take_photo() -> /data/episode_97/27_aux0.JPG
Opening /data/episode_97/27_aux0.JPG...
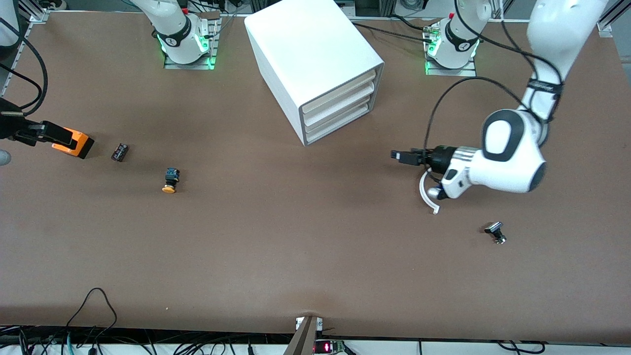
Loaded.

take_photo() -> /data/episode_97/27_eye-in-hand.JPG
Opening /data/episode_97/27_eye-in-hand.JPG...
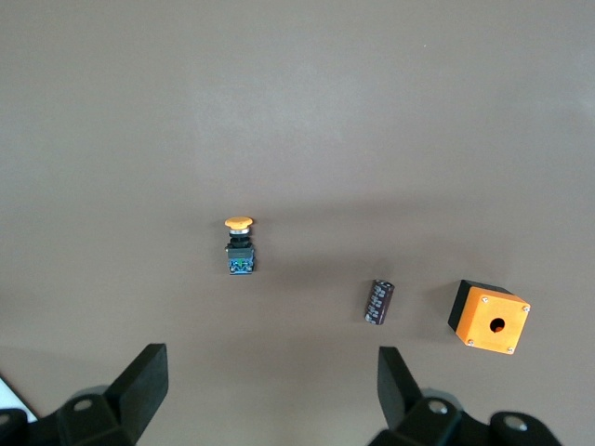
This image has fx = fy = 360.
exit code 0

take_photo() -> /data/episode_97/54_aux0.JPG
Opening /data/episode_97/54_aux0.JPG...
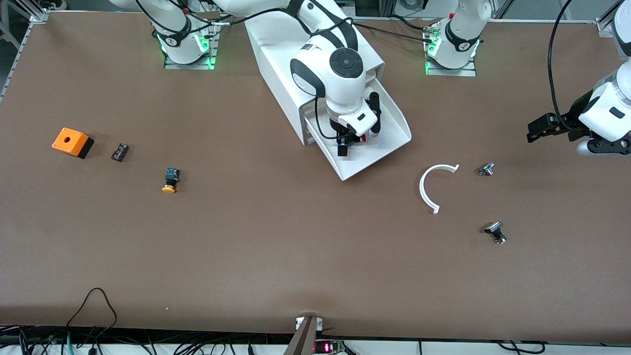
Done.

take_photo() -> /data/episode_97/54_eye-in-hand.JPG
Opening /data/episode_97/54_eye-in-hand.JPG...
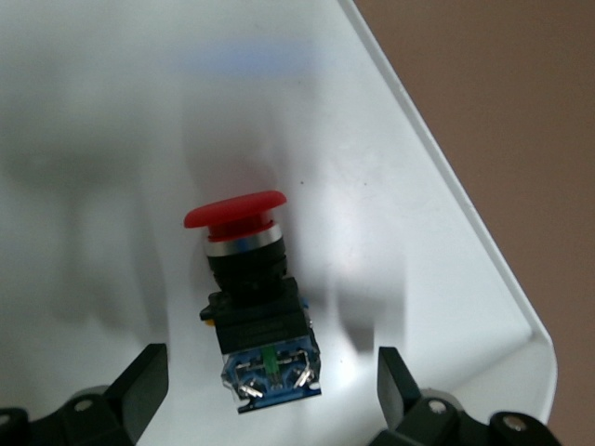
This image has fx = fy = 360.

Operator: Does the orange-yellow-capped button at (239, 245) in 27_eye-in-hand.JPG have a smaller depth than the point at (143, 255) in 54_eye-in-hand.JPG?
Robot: No.
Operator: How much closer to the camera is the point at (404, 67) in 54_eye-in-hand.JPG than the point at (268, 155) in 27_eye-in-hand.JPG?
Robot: 28.3 centimeters.
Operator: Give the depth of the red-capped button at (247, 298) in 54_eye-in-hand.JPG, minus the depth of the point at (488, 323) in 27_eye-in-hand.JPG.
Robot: -35.6 centimeters.
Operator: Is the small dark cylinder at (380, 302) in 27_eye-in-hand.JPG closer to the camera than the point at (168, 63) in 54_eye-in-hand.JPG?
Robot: No.
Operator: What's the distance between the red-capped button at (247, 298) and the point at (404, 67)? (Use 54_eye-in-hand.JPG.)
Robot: 18.0 centimeters.
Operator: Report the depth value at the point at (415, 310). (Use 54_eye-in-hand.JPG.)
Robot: 17.0 centimeters.
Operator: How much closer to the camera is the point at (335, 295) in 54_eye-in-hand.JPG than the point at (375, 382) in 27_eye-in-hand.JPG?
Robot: 41.5 centimeters.
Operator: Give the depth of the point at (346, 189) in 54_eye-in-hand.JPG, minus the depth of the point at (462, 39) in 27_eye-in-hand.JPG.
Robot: -31.7 centimeters.
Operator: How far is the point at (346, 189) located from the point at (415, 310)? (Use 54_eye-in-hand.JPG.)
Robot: 6.7 centimeters.
